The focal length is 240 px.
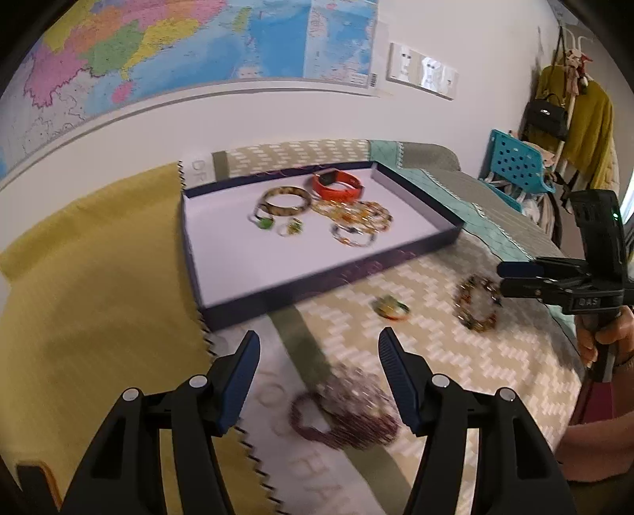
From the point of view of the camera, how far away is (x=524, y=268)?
0.576 ft

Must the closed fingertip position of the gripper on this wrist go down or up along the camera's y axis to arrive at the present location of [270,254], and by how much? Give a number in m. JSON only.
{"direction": "up", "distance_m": 0.053}

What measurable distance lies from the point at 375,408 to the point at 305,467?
2.32 inches

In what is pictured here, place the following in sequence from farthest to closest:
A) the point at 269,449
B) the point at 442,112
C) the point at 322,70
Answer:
the point at 442,112 > the point at 322,70 > the point at 269,449

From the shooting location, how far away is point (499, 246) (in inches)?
11.26

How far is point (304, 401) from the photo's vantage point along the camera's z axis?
13.8 cm

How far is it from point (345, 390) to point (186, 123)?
1.242ft

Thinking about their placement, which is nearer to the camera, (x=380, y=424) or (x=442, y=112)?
(x=380, y=424)

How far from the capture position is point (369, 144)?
1.390 ft

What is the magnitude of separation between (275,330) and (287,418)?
0.065m

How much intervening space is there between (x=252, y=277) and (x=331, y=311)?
73 millimetres

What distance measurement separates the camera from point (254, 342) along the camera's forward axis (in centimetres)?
10.9

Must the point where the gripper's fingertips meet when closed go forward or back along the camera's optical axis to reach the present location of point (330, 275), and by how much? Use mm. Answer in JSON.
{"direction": "forward", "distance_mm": 54}

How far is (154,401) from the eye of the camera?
0.210 ft

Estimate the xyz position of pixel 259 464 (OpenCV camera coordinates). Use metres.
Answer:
(-0.034, 0.110, 0.105)

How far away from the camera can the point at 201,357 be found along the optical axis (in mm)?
150

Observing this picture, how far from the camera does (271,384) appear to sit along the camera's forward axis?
0.144m

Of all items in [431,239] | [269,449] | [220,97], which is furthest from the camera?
[220,97]

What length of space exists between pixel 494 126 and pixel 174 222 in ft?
3.361

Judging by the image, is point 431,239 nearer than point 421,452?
No

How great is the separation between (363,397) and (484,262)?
23.3cm

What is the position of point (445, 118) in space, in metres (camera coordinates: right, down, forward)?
(0.338, -0.413, 0.483)

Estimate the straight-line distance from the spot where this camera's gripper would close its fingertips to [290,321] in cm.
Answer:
5.3

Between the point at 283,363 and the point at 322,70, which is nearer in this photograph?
the point at 283,363

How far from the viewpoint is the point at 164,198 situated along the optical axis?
0.962ft

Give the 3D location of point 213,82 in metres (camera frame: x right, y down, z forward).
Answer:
(-0.148, -0.271, 0.240)

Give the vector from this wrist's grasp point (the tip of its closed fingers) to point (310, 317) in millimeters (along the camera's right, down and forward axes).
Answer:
(-6, -1, 54)
